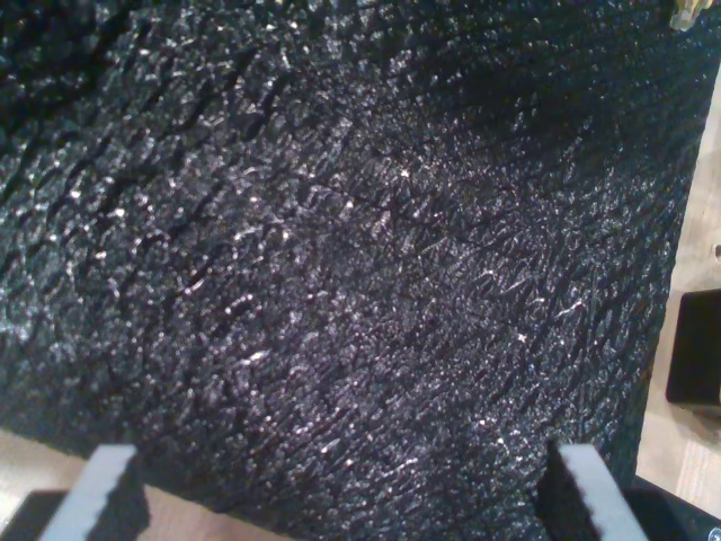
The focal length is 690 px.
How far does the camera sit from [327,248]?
0.224 metres

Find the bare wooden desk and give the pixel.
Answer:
(692, 260)

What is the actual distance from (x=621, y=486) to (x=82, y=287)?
21.1 cm

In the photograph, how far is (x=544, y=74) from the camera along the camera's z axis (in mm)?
286

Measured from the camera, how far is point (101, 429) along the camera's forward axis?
0.626ft

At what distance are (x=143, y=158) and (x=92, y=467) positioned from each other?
0.111 meters

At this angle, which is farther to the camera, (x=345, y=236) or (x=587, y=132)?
(x=587, y=132)

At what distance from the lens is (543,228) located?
0.270 metres

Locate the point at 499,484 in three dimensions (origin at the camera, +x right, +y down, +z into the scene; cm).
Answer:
(4.8, 7.3, 24.2)

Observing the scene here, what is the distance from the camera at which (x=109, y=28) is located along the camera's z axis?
0.208 meters

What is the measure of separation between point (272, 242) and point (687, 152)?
0.216m

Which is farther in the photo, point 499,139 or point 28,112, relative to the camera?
point 499,139

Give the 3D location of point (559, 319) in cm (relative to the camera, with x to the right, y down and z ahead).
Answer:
(7.6, 1.7, 26.5)

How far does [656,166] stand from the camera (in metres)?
0.311

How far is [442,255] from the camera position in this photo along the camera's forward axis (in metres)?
0.245

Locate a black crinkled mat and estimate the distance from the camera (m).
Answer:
(338, 248), 0.226 m

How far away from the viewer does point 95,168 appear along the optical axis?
19.8cm

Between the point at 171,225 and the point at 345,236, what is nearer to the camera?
the point at 171,225

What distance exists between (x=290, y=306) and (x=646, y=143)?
0.190 metres
